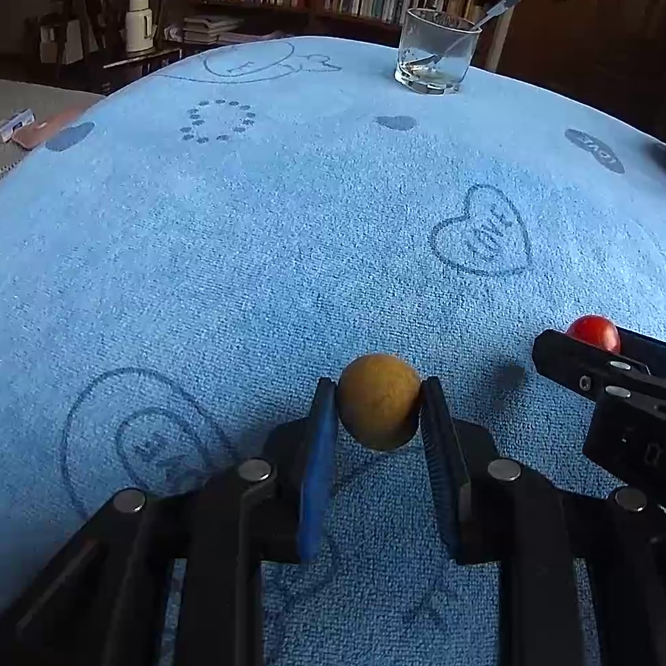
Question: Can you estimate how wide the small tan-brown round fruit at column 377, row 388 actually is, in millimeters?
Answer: 22 millimeters.

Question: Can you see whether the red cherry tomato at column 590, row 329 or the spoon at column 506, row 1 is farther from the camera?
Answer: The spoon.

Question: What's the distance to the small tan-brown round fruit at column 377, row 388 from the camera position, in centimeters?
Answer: 11.1 centimeters.

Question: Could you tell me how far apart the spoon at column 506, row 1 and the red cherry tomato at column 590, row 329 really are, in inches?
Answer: 11.7 inches.

